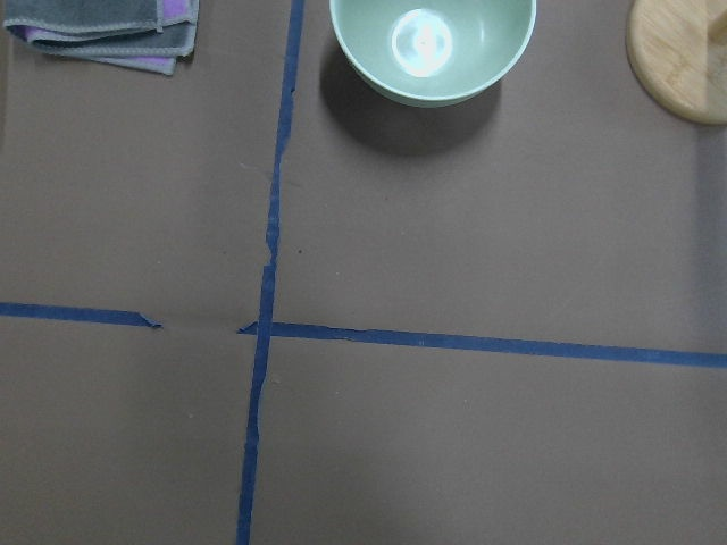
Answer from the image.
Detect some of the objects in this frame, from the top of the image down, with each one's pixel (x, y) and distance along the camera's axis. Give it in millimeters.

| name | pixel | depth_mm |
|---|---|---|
| gray cloth | [147, 34] | 385 |
| round wooden lid | [677, 49] | 387 |
| light green bowl | [412, 52] | 387 |

